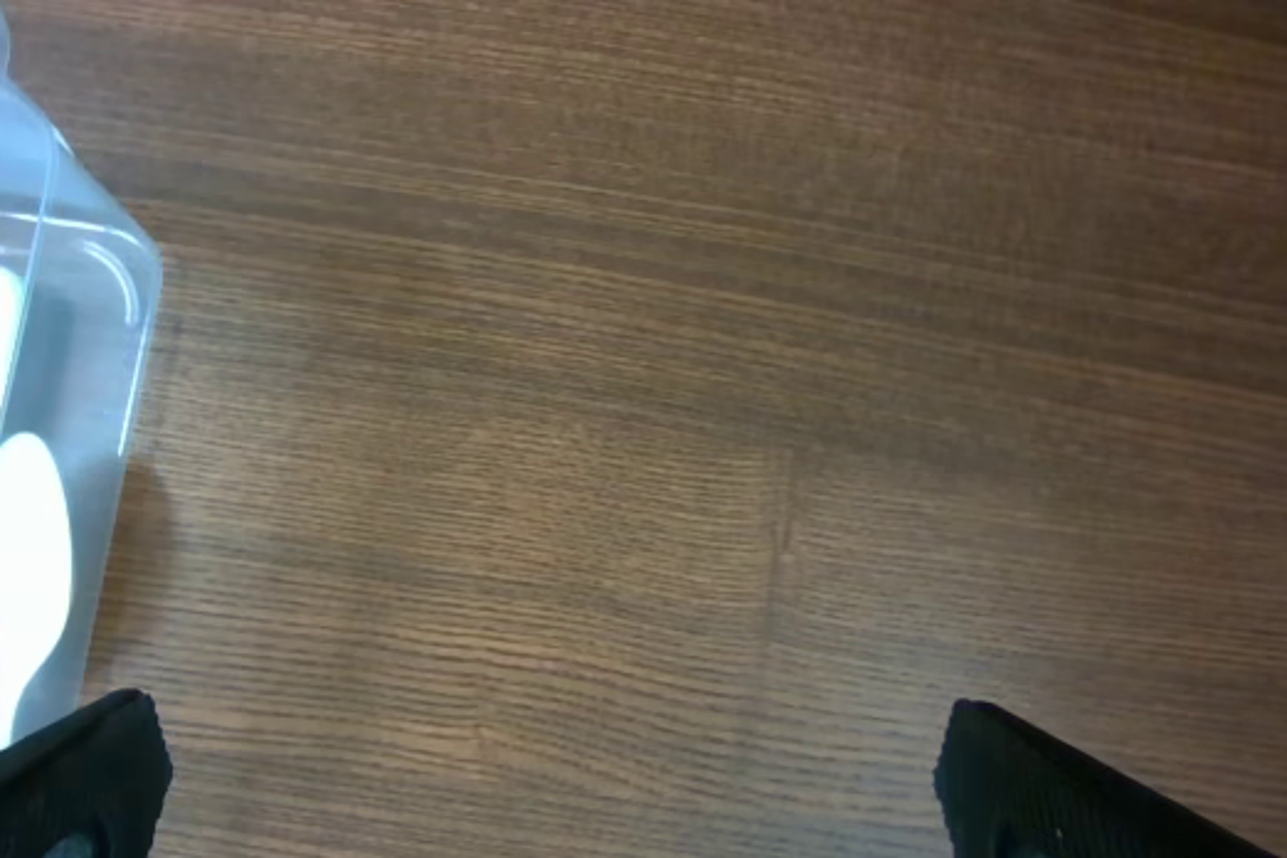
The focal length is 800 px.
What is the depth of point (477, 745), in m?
0.217
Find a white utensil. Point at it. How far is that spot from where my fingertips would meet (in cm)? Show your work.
Where the fingertips would meet: at (548, 734), depth ~ 9.5 cm
White utensil: at (23, 555), depth ~ 19.8 cm
Forward = object depth - fingertip depth = 19.8 - 9.5 = 10.3 cm
Right of the fingertips ~ -13.1 cm
Down from the fingertips ~ -0.6 cm
Distance = sqrt(forward**2 + right**2 + down**2) = sqrt(10.3**2 + (-13.1)**2 + (-0.6)**2) = 16.7 cm
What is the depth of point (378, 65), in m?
0.244
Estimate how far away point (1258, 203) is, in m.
0.252
